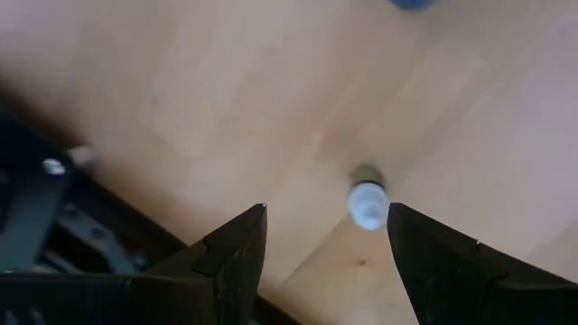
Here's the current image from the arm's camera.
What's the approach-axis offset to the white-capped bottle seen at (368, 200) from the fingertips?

2.4 cm

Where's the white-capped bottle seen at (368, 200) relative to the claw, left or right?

right

